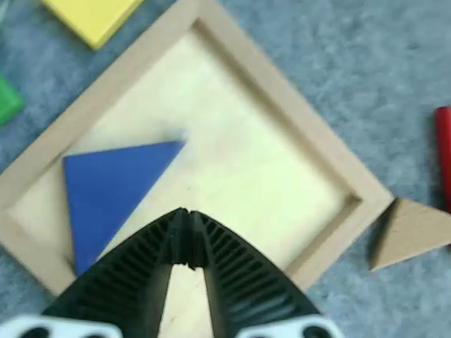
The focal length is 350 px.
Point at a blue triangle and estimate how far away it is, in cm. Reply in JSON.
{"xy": [113, 187], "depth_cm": 14.0}
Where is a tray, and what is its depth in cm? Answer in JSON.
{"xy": [280, 82], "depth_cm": 14.4}
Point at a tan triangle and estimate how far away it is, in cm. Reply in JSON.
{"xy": [412, 231], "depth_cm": 15.4}
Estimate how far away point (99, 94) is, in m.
0.138
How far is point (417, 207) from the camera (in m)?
0.155
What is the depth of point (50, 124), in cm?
14.4
